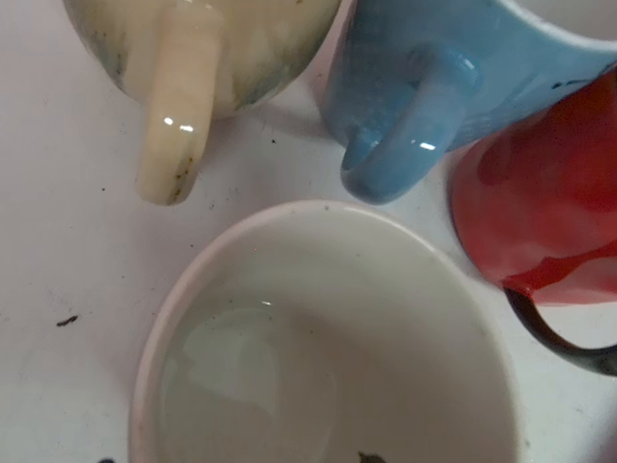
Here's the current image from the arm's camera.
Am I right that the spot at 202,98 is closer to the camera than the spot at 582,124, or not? yes
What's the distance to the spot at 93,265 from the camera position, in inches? The z-distance from the camera to the spot at 93,265 is 6.3 inches.
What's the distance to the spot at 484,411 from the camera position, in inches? From the viewpoint of this photo, the spot at 484,411 is 4.5 inches away.
